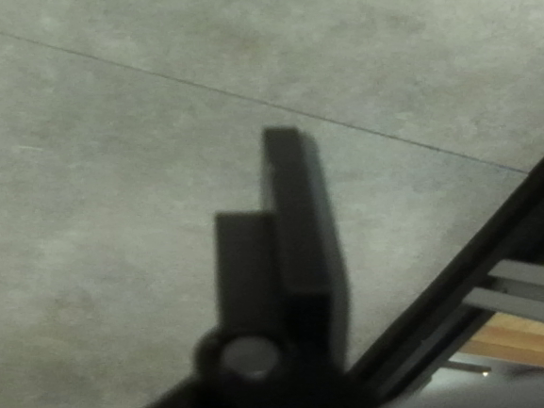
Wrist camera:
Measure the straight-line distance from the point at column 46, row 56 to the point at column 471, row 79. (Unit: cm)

13.8 cm

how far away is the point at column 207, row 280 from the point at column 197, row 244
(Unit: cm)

2.3 cm

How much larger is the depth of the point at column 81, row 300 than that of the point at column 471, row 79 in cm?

6.0 cm

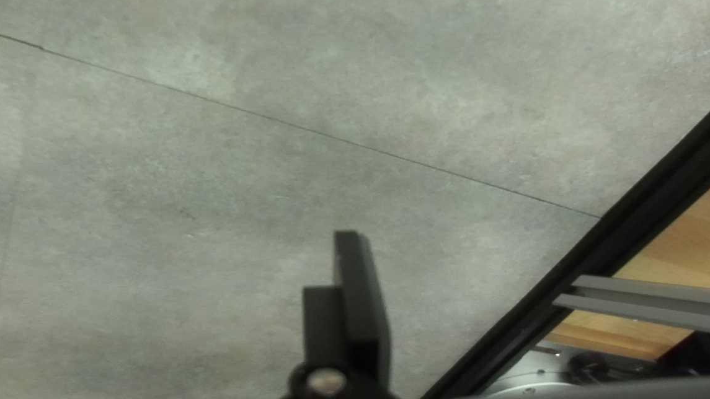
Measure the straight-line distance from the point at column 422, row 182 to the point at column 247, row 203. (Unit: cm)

9.0 cm

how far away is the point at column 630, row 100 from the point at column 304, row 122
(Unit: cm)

15.5 cm

